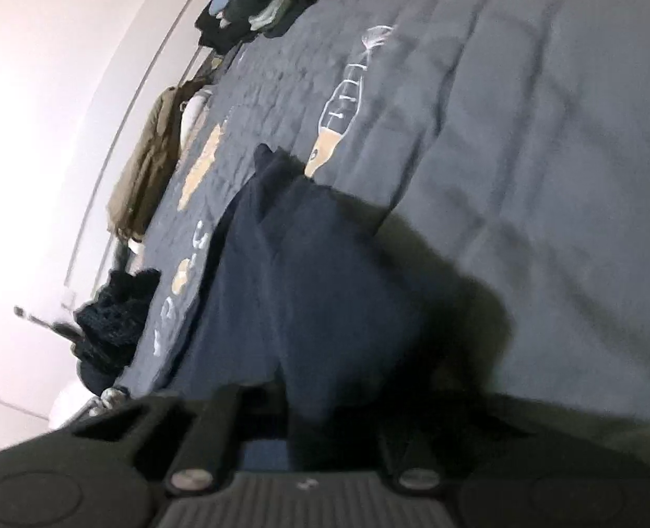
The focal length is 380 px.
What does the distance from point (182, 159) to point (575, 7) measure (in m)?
1.298

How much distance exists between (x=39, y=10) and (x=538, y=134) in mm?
2042

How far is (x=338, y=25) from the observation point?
337 millimetres

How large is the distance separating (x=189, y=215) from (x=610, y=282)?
0.699m

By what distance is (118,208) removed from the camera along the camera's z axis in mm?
1330

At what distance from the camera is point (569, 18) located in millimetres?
105

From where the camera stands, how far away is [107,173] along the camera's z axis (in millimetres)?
1532

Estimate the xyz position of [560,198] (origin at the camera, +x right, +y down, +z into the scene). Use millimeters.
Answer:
(71, -20, 100)

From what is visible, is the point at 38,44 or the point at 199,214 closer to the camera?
the point at 199,214

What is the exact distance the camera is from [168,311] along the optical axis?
20.83 inches

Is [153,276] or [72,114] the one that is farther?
[72,114]

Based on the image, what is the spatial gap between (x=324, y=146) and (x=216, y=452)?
22.9 cm

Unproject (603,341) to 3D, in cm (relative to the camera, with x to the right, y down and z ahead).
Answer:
(7.0, 1.9, 7.8)

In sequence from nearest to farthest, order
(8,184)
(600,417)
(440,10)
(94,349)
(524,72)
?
(600,417) → (524,72) → (440,10) → (94,349) → (8,184)

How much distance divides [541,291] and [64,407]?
149.0 centimetres

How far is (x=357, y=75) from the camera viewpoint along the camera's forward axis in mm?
251

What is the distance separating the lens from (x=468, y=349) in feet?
0.365

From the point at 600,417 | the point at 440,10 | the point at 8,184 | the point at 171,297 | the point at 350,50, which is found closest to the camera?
the point at 600,417

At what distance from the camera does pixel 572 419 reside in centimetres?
7.6

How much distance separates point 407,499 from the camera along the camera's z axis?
51 millimetres

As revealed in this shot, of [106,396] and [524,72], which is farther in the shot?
[106,396]

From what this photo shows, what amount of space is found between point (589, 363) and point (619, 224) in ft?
0.123

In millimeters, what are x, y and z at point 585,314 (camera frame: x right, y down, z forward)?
(68, 13, 85)
